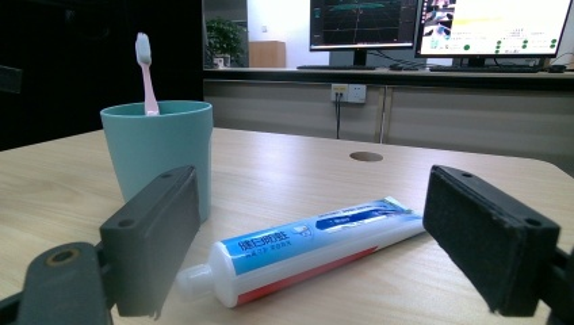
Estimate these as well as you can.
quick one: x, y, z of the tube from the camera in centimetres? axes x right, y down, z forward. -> (1.2, 5.2, 18.3)
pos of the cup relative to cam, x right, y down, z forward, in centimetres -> (-9.1, -1.3, 21.3)
